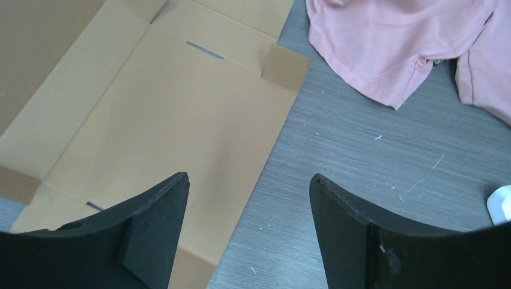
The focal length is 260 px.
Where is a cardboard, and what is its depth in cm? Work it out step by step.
Position in the image: (188, 114)
Edge pixels: (121, 68), (263, 166)
Size in pixels = √((263 - 121)² + (166 - 68)²) = 173 px
Actual size ≈ 24.2 cm
Depth = focal length · actual size / size in pixels = 260 · 24.2 / 173 = 36.4 cm
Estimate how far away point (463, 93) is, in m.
0.38
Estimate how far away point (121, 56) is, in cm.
36.7
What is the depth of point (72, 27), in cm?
37.1
